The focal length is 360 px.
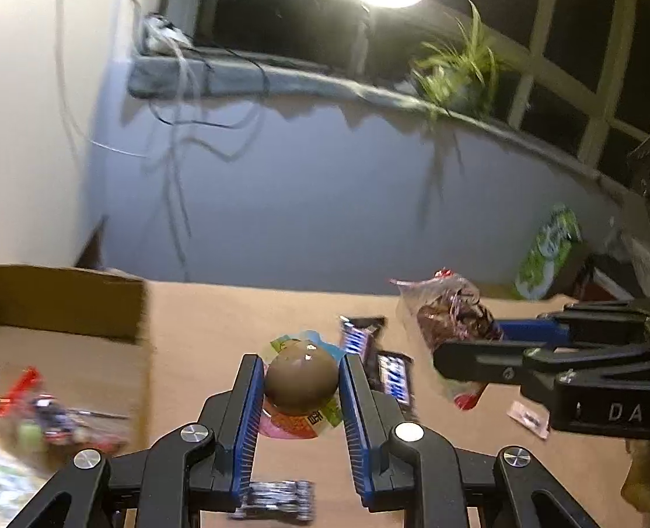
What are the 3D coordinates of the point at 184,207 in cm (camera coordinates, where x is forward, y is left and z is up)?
(69.0, 28.7, 11.8)

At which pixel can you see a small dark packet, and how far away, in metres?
(276, 500), 0.179 metres

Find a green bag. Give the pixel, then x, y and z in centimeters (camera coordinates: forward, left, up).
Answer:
(549, 248), at (88.1, -64.4, 4.5)

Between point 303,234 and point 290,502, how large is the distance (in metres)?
0.640

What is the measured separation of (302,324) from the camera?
1.072 feet

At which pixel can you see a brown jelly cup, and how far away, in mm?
(300, 378), 113 mm

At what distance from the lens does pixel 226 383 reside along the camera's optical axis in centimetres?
25.1

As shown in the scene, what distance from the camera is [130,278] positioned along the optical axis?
0.228m

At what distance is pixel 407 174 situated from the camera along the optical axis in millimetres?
759

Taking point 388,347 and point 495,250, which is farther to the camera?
point 495,250

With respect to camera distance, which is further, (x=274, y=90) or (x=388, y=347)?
(x=274, y=90)

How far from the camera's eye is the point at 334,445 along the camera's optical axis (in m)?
0.228

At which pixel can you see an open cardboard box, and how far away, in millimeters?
[15, 293], 207 millimeters

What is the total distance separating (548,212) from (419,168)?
480 millimetres

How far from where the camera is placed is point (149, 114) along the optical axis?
1.870ft

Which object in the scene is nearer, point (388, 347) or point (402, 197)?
point (388, 347)

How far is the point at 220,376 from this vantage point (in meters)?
0.256

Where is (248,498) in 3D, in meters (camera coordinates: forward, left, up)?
(0.176, 0.043, -0.139)

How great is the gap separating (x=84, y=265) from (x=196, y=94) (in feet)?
1.391

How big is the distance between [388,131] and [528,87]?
4.364ft

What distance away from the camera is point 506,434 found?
0.855 feet
